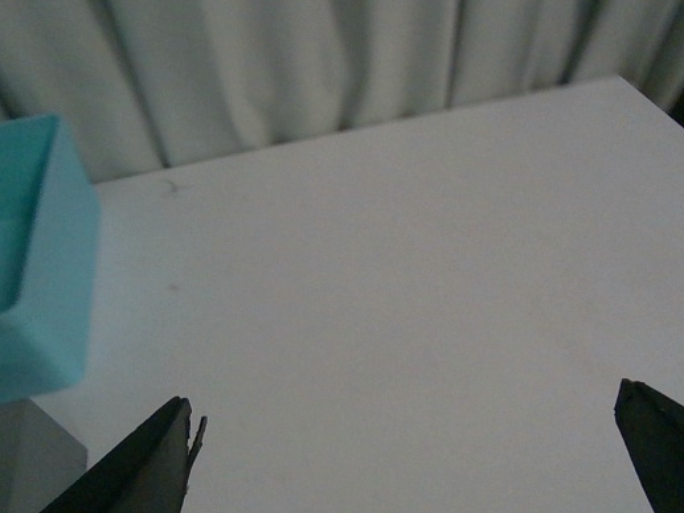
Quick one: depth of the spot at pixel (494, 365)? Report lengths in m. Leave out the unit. 0.394
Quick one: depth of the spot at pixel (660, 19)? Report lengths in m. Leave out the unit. 0.589
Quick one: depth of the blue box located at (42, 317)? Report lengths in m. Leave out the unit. 0.350
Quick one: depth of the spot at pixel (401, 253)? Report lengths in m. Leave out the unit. 0.476
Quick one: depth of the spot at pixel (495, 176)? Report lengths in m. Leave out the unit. 0.535
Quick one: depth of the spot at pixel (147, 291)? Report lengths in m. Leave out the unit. 0.465
